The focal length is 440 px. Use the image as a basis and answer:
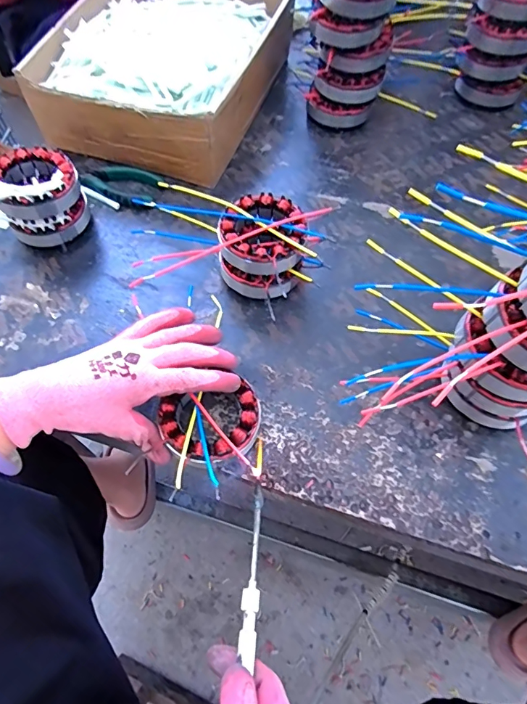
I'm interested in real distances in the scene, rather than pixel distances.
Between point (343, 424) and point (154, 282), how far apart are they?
24.7cm

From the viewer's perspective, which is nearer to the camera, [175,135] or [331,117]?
[175,135]

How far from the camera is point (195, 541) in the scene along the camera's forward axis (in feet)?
2.78

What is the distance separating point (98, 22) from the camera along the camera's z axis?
560 mm

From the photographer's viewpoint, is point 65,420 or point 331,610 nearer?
point 65,420

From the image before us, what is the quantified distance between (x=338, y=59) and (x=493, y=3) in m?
0.19

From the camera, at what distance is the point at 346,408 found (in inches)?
15.82

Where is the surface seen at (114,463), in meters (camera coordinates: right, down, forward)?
(-0.236, 0.177, 0.666)

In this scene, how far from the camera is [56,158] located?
1.531 feet

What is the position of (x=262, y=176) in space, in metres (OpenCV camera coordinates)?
(-0.003, -0.216, 0.564)

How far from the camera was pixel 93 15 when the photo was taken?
57.5cm

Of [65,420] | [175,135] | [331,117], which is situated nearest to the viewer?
[65,420]

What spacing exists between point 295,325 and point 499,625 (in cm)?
56.2

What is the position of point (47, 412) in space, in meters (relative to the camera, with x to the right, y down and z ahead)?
(-0.154, 0.044, 0.301)

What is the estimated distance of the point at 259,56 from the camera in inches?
21.46

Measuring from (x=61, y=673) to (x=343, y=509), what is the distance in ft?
0.95

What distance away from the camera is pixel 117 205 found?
520mm

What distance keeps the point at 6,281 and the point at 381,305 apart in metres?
0.40

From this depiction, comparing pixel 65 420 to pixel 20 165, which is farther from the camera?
pixel 20 165

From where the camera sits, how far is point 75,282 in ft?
1.54

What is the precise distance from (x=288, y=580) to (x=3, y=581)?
1.981ft

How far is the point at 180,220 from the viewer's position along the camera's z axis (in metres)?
0.51

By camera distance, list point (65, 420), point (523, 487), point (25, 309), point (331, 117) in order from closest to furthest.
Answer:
1. point (65, 420)
2. point (523, 487)
3. point (25, 309)
4. point (331, 117)
